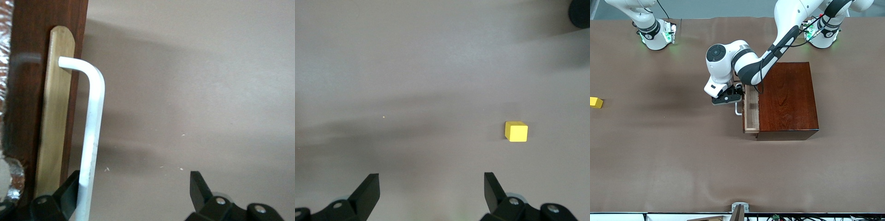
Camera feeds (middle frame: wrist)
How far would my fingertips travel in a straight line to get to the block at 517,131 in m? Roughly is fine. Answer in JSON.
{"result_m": 0.41}
